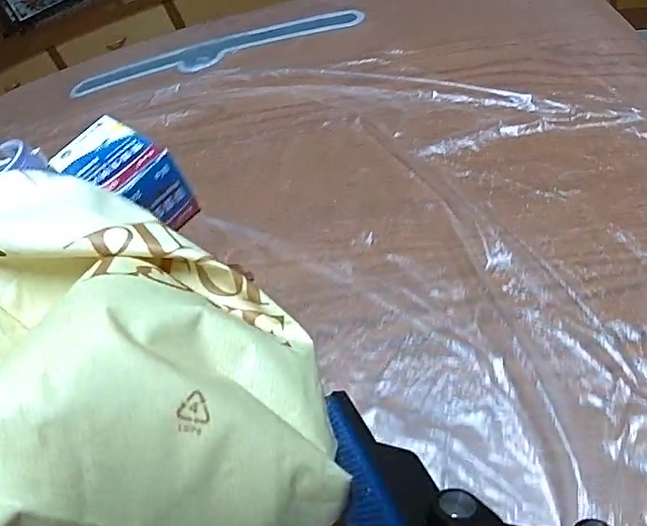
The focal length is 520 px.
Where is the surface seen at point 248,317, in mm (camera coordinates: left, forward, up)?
(16, 107, -11)

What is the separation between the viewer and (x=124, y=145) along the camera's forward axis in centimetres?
25.4

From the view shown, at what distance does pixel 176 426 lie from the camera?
0.244 ft

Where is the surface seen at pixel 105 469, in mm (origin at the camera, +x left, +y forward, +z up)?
(31, 67, -31)

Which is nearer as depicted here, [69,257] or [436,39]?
[69,257]

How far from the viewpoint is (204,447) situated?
0.076 metres

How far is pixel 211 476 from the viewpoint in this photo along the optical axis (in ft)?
0.250

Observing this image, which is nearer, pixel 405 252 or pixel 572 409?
pixel 572 409

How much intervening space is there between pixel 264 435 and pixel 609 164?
0.775ft

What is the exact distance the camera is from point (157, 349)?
0.267 feet

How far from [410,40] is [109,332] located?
0.326 metres

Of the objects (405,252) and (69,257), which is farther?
(405,252)

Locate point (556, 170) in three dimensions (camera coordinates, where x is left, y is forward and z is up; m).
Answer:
(-0.121, 0.241, 0.046)

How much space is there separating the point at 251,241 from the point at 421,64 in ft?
0.554

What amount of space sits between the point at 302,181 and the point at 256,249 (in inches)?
1.90

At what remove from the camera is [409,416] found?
0.600 ft

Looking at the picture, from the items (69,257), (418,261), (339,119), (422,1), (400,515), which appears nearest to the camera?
(400,515)

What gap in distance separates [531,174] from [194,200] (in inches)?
6.96

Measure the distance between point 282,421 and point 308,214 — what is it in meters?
0.174

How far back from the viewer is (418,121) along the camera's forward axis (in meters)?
0.282

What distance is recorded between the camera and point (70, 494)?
0.207 ft

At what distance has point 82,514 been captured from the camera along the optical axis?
0.064 m

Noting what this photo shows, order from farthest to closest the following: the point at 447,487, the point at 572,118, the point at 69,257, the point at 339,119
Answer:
the point at 339,119, the point at 572,118, the point at 447,487, the point at 69,257
